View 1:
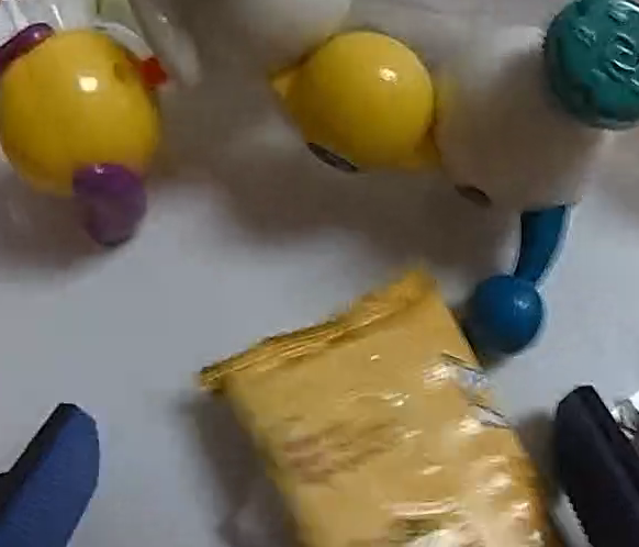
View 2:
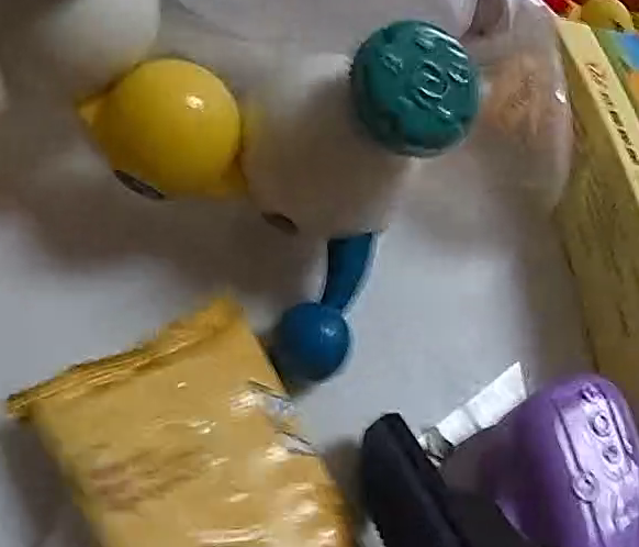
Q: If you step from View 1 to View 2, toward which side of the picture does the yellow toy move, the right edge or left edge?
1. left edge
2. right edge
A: 1. left edge
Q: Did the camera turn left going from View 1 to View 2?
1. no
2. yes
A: 1. no
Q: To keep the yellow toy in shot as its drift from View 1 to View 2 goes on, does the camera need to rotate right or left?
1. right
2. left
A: 2. left
